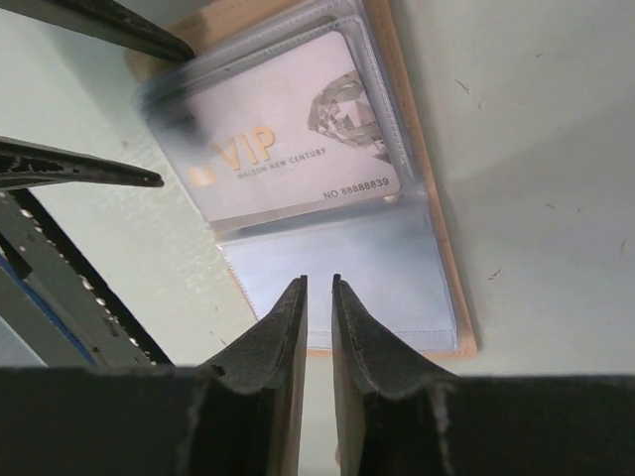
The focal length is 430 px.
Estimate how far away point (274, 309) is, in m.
0.112
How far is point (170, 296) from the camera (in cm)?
24.0
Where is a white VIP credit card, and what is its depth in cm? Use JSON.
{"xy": [271, 139], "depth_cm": 15.0}
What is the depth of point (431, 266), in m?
0.160
